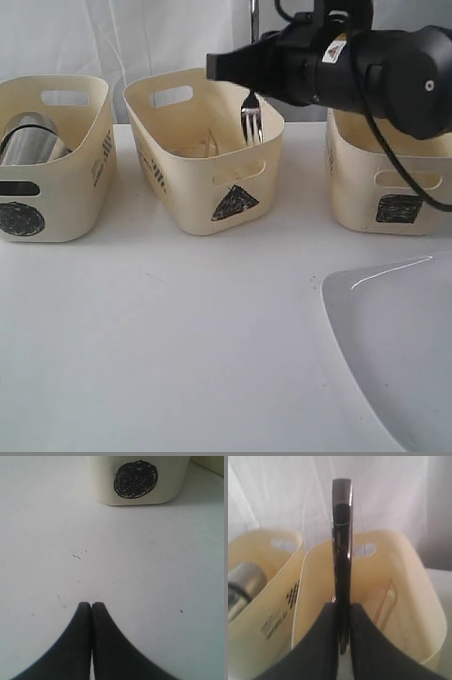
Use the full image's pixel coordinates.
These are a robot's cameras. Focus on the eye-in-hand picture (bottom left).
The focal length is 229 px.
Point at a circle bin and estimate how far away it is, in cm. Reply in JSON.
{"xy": [137, 484], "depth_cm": 31.7}
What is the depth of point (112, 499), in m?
0.354
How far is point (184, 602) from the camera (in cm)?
26.5
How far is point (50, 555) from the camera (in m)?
0.327
